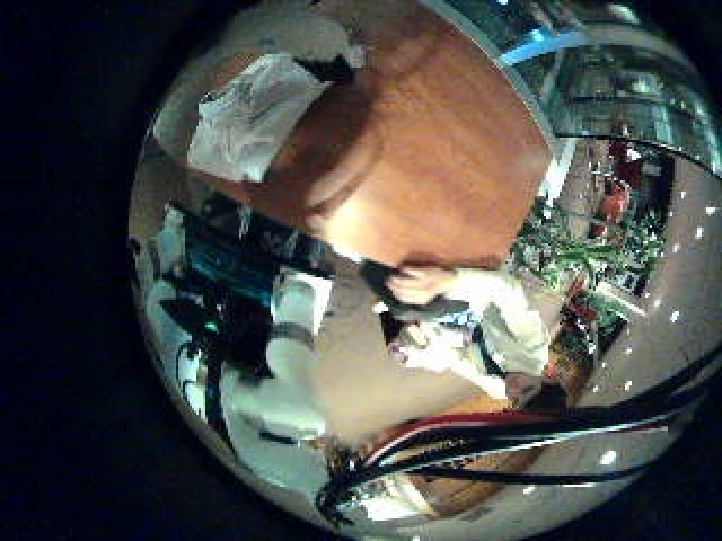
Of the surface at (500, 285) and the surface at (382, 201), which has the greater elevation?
the surface at (500, 285)
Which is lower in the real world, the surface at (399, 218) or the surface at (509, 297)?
the surface at (399, 218)
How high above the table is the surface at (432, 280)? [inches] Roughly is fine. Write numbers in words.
two inches
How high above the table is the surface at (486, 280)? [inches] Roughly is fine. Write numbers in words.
two inches
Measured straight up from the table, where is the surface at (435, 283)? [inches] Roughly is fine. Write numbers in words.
two inches
